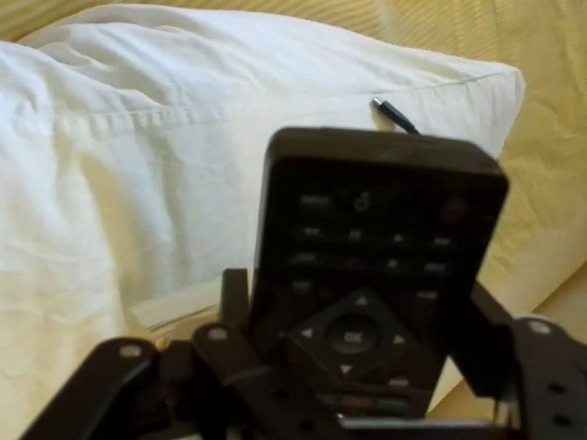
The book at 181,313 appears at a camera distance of 25.0 cm.
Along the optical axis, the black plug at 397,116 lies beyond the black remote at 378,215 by 26.3 cm.
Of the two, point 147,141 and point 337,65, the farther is point 337,65.
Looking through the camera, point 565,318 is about 130.3 cm away.
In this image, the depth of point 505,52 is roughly 71.3 cm.
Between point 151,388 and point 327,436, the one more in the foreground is point 327,436.
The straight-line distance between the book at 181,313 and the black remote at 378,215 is 14.5 cm.
